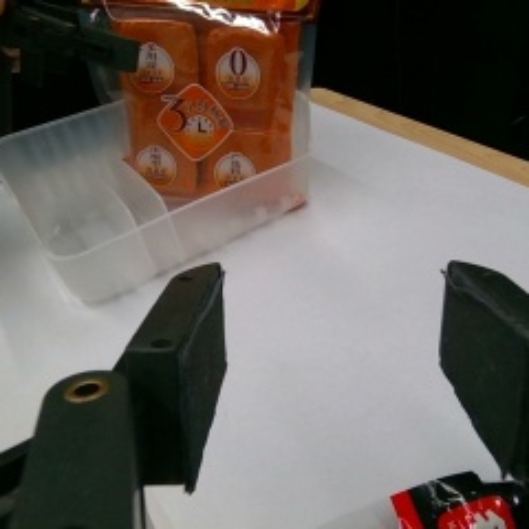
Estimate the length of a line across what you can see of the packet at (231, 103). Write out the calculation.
True size: about 14.7 cm
Opposite edges: (126, 103), (305, 103)
Apparent size = 305 - 126 = 179 px
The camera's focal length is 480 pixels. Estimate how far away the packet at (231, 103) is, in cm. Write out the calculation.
Distance from the camera = focal length * true size / apparent size = 480 * 14.7 / 179 = 39.4 cm
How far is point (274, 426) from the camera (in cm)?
26.1
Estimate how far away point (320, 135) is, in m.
0.542
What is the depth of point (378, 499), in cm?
22.5
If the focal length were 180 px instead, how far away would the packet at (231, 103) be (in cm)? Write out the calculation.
Distance from the camera = focal length * true size / apparent size = 180 * 14.7 / 179 = 14.8 cm
